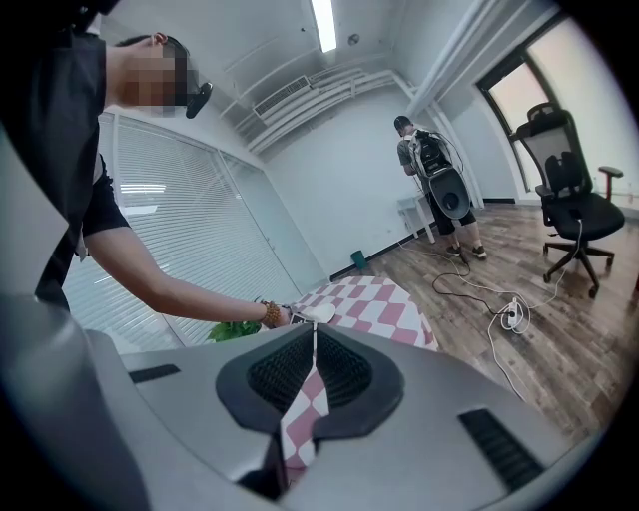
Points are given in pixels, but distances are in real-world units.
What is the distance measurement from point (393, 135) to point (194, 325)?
339.5cm

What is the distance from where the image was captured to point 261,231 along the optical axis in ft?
4.77

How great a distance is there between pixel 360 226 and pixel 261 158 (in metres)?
2.24

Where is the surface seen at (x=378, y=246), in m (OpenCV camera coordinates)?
(1.078, -0.101, 2.568)

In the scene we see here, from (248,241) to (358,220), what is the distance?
6.197 feet

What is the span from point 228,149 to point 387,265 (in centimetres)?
269.7

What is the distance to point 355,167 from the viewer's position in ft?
7.63

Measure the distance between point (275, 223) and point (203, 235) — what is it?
3.521 ft

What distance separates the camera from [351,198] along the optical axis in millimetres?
2443

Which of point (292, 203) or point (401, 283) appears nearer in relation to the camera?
point (401, 283)

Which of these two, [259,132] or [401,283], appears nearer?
[401,283]

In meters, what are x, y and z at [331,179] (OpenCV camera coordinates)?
(0.238, -1.234, 2.421)

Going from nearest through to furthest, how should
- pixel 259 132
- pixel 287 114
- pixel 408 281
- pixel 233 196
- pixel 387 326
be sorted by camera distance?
pixel 387 326 → pixel 233 196 → pixel 408 281 → pixel 287 114 → pixel 259 132

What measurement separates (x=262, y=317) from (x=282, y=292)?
3.105 ft

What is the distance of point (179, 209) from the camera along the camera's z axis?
27.47 inches

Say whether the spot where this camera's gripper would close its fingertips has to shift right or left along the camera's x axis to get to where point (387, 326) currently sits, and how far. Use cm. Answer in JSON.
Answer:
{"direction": "right", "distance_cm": 19.1}

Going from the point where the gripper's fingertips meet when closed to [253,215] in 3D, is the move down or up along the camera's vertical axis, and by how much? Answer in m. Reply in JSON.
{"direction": "up", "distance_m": 0.427}

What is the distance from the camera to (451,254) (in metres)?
1.43

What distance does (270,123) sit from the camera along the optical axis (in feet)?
6.09

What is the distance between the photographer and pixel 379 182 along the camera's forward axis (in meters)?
2.32

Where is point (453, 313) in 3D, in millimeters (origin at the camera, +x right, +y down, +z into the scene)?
(996, 457, 842)

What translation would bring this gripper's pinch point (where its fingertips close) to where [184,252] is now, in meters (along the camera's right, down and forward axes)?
(-0.696, -0.051, 0.538)

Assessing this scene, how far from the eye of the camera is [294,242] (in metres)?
2.10

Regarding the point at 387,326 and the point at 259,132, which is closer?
the point at 387,326

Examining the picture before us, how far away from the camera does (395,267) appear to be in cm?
194.7

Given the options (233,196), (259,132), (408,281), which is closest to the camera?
(233,196)

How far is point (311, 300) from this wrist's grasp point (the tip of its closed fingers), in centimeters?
72.0
